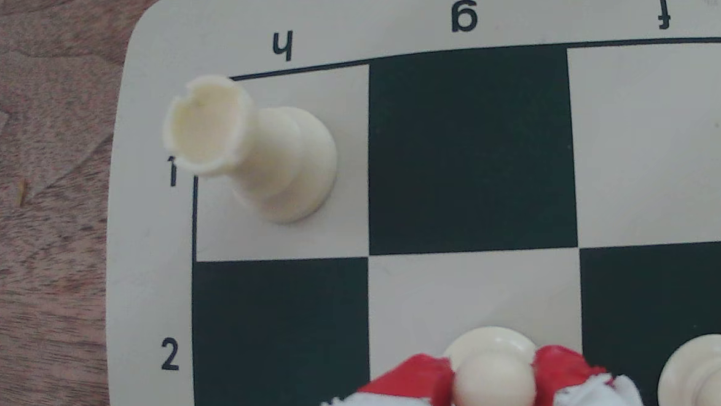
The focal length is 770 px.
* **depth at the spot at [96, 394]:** 15.3cm
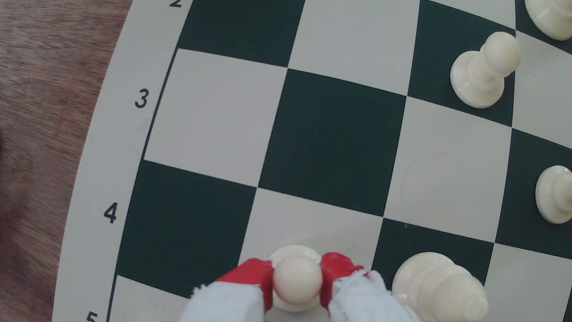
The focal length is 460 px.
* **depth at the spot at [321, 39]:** 13.8cm
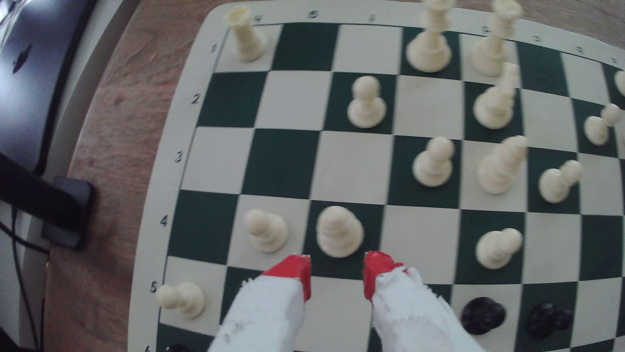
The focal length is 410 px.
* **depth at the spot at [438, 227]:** 18.8cm
